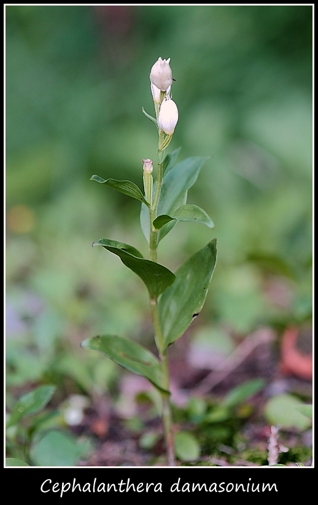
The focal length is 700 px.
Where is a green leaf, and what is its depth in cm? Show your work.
Location: (186, 293)
Edge pixels: (166, 347), (213, 239)
Apparent size = sqrt((213 - 166)^2 + (347 - 239)^2) = 118 px
Actual size ≈ 7.1 cm
Distance = focal length * actual size / apparent size = 700 * 7.1 / 118 = 42.1 cm
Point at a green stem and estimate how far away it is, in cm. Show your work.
Location: (154, 310)
Edge pixels: (160, 95), (169, 464)
Apparent size = sqrt((169 - 160)^2 + (464 - 95)^2) = 369 px
Actual size ≈ 22.1 cm
Distance = focal length * actual size / apparent size = 700 * 22.1 / 369 = 41.9 cm
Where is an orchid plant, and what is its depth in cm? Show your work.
Location: (155, 276)
Edge pixels: (167, 61), (167, 463)
Apparent size = 463 - 61 = 402 px
Actual size ≈ 23.5 cm
Distance = focal length * actual size / apparent size = 700 * 23.5 / 402 = 40.9 cm
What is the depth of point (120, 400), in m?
0.518
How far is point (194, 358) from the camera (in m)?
0.577
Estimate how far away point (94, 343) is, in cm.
40.5
